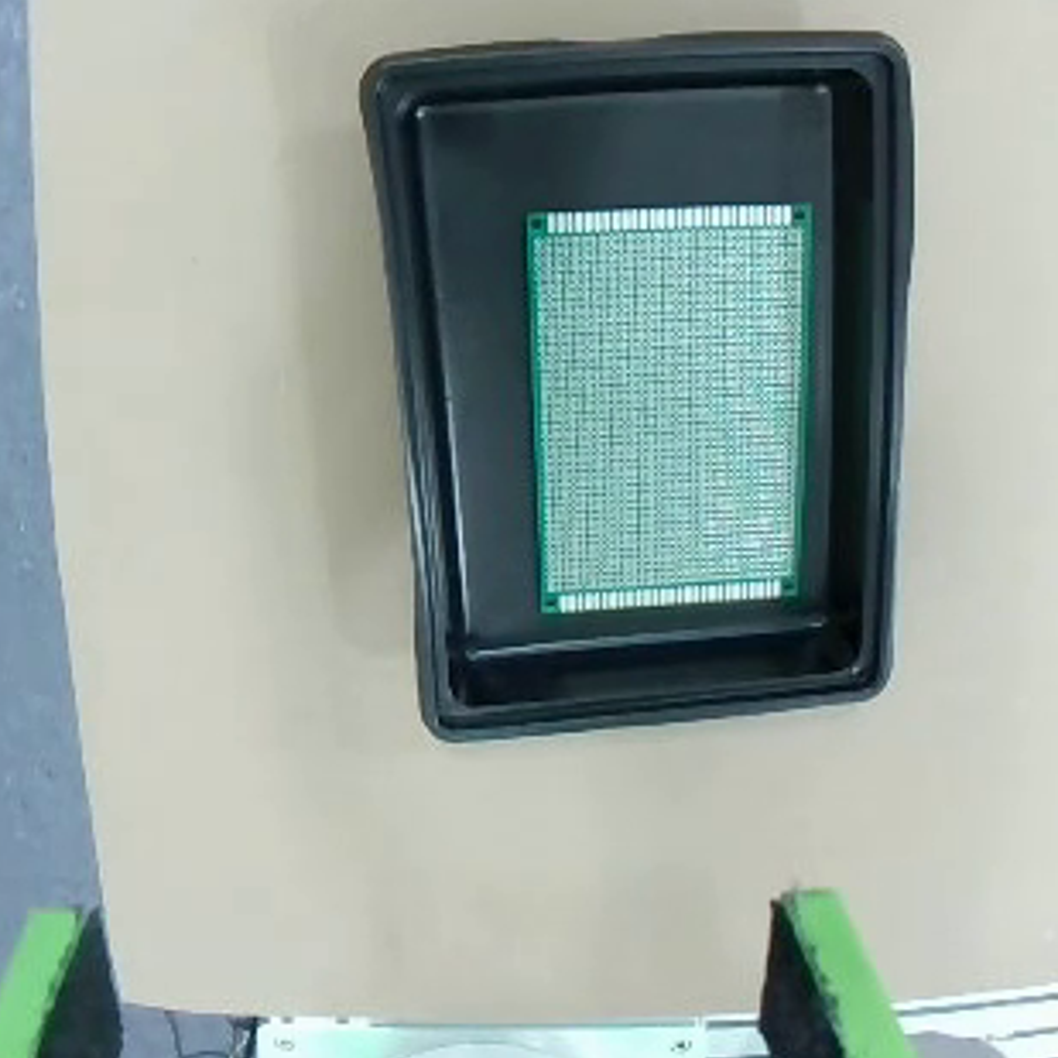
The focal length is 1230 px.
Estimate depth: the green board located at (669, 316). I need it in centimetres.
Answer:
approx. 33.8 cm
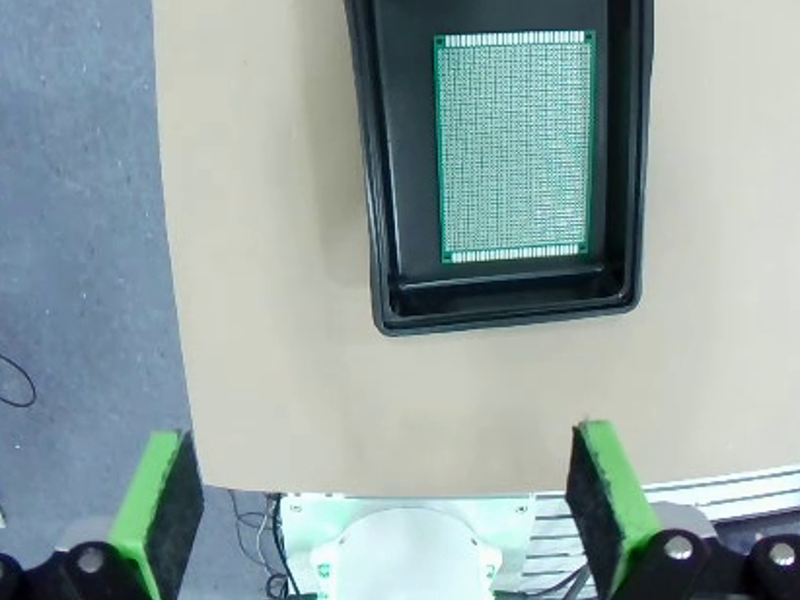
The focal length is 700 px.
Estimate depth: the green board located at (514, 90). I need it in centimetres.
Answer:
approx. 33.8 cm
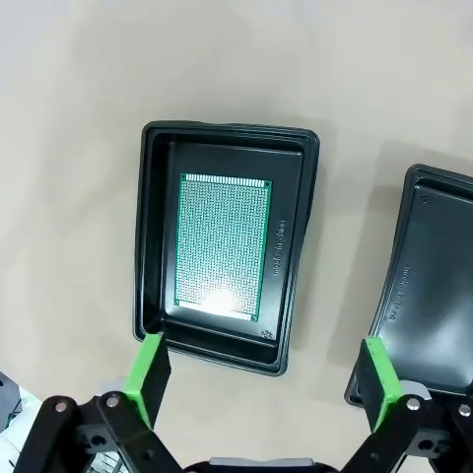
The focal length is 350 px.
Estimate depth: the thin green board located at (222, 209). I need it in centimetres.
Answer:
approx. 28.8 cm
